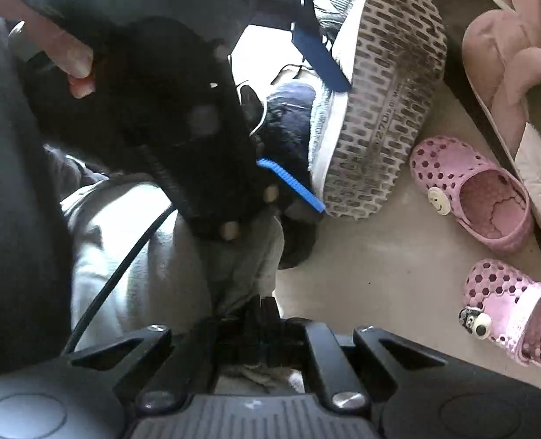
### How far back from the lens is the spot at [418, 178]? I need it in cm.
28.0 centimetres

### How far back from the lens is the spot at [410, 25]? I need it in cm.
23.7 centimetres

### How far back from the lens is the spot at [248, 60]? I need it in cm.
48.1 centimetres

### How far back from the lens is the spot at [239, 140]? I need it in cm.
12.6 centimetres

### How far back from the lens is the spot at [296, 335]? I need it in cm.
9.6 centimetres

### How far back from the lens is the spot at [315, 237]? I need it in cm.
36.6 centimetres

